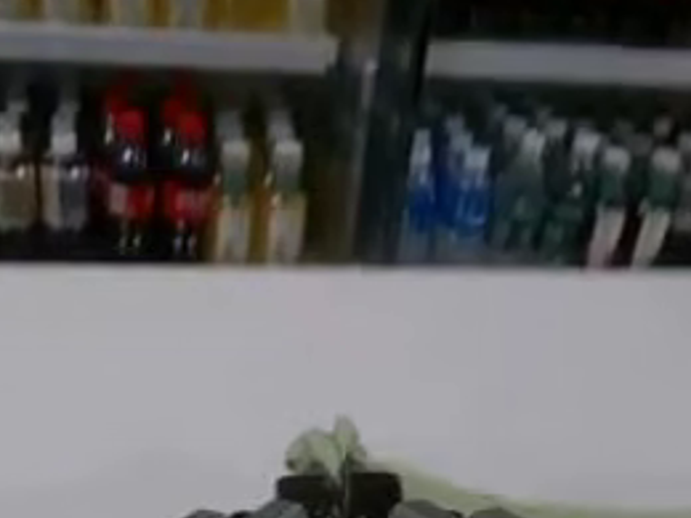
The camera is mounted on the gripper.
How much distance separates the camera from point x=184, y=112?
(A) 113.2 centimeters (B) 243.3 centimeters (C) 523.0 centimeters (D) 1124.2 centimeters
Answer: A
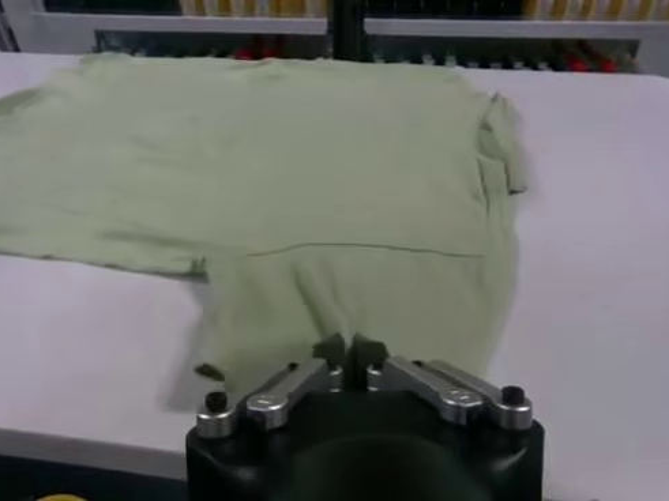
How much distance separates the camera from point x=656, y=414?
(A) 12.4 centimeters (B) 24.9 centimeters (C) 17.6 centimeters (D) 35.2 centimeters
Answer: B
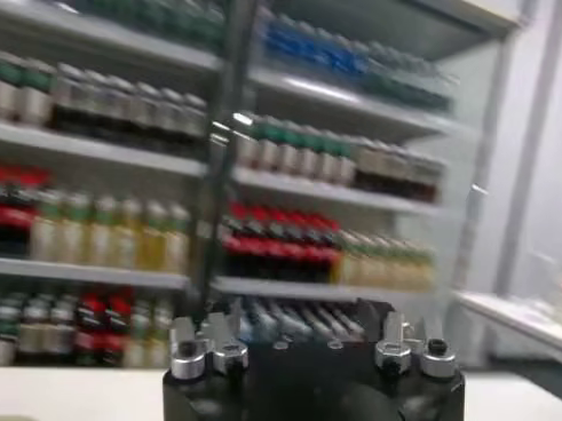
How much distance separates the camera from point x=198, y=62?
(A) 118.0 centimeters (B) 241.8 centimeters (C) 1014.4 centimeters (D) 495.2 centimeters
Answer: A
